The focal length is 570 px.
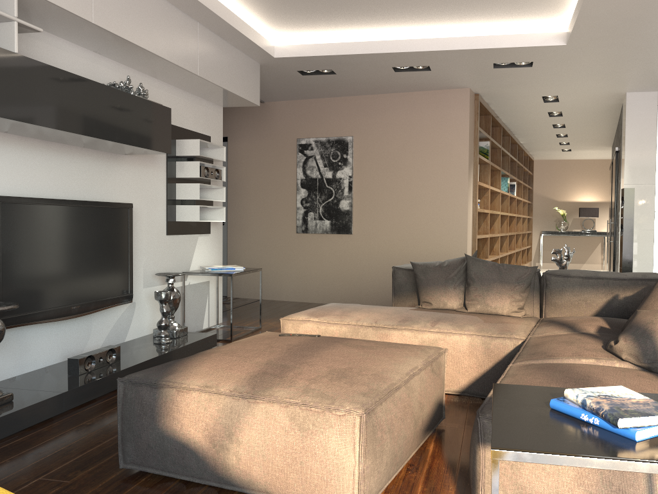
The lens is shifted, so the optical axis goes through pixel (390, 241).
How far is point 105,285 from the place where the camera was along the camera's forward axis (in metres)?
3.68

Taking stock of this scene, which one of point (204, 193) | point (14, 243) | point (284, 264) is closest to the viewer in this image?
point (14, 243)

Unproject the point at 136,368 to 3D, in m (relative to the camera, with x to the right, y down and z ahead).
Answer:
(-1.56, 0.78, 3.46)

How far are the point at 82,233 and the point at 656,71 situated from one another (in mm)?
5151

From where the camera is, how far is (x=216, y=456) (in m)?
2.01

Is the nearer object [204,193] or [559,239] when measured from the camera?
[204,193]

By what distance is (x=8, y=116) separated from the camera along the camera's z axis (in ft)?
8.67

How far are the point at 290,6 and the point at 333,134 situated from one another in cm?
244

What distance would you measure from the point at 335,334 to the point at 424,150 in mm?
3465

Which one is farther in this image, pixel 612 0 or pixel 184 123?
pixel 184 123

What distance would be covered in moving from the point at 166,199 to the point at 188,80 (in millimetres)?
958

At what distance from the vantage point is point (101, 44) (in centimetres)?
357

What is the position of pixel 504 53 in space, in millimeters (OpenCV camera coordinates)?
(994, -1653, 4967)

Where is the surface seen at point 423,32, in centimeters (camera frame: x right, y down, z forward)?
(29, -185, 502)

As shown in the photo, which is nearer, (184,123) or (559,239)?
(184,123)

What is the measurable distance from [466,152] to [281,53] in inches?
89.4

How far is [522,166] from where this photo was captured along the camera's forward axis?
35.2ft

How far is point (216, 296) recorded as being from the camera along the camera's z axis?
5.31m

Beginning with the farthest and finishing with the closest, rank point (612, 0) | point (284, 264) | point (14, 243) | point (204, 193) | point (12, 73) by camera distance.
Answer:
point (284, 264), point (204, 193), point (612, 0), point (14, 243), point (12, 73)

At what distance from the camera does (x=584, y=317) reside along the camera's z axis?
11.2 feet

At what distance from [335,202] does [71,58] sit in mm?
3593

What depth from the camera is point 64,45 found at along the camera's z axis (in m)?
3.48

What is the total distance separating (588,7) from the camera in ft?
12.8
